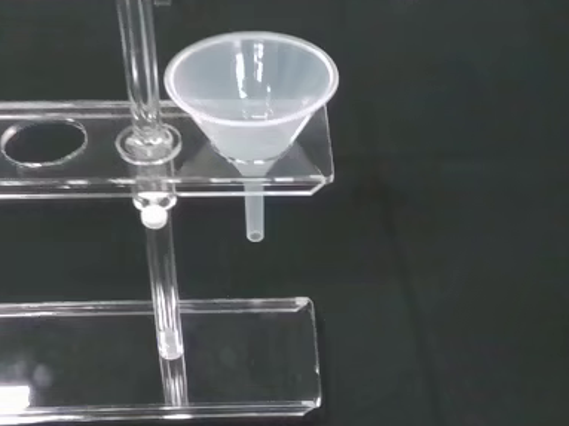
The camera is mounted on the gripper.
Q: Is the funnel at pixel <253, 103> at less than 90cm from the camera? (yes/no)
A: yes
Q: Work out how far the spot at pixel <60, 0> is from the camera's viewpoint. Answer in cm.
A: 98.9cm
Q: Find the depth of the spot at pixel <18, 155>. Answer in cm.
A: 49.8cm
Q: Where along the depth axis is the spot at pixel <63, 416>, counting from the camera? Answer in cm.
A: 57.5cm
